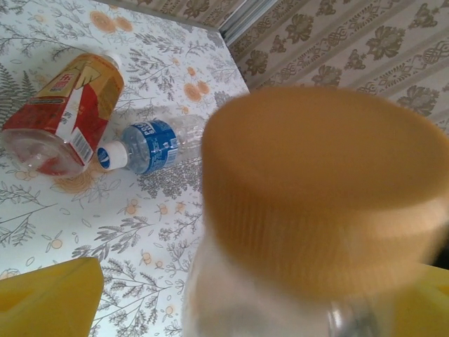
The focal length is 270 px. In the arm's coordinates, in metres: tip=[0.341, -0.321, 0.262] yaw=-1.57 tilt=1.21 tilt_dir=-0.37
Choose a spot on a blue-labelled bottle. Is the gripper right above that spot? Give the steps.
Blue-labelled bottle: pixel (151, 145)
Going straight down, the gripper lands at: (41, 323)
Offset right in the picture ≈ 0.038 m
Offset up in the picture ≈ 0.181 m
Picture right, in the arm's axes = (cos(yaw), sin(yaw)) = (cos(-1.57), sin(-1.57)) = (0.001, -1.000)
Picture up, in the arm's axes = (-sin(yaw), cos(yaw)) = (1.000, 0.001)
Move = offset right × picture right + offset up × picture up = 0.038 × (0.001, -1.000) + 0.181 × (1.000, 0.001) = (0.181, -0.038) m
Goal = tip + move = (0.341, -0.321) + (0.181, -0.038) = (0.522, -0.359) m
Length of the move = √(0.181² + (-0.038)²) = 0.185 m
Lined up (within 0.02 m)? 0.185 ≥ 0.02, so no
